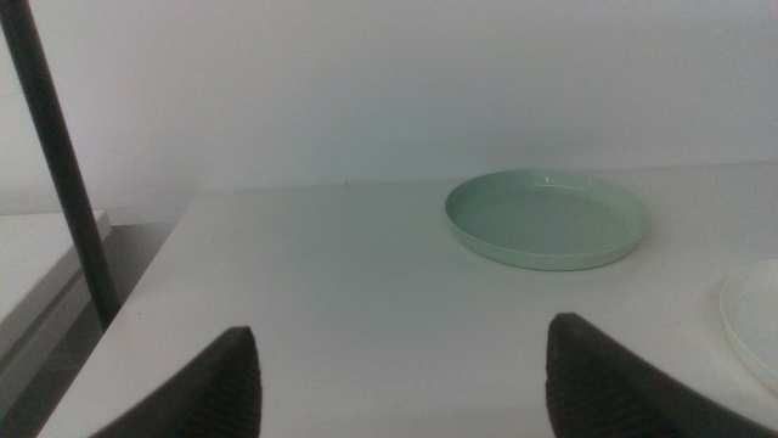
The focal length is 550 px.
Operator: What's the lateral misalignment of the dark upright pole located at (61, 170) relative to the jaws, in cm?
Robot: 22.7 cm left, more or less.
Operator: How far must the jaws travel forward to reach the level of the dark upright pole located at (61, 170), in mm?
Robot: Approximately 264 mm.
